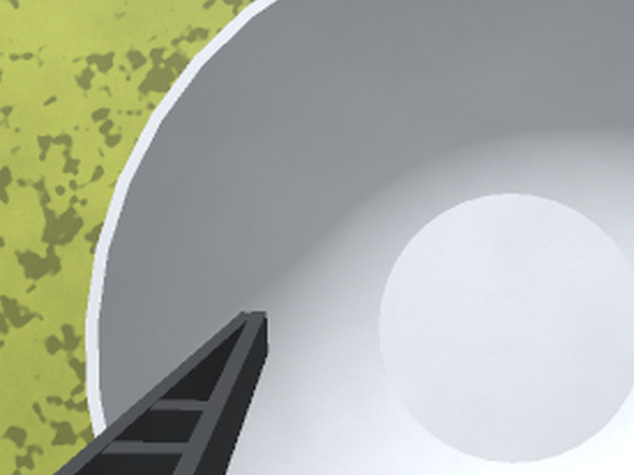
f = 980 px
Query: For this image, determine the depth of point (536, 328). Use cm.
Result: I'd say 28.5cm.
Query: For this image, determine the depth of the bowl at (524, 330). Use cm.
Result: I'd say 28.6cm.
Query: For this image, determine the depth of point (584, 423). Use cm.
Result: I'd say 28.0cm.
Query: For this image, determine the depth of point (448, 167). Use cm.
Result: I'd say 29.2cm.
Query: For this image, determine the depth of point (35, 199). Use cm.
Result: I'd say 32.5cm.
Query: For this image, determine the depth of point (453, 114). Use cm.
Result: I'd say 28.4cm.
Query: Is point (307, 234) less than 60cm from the camera? (Y/N)
Result: Y.
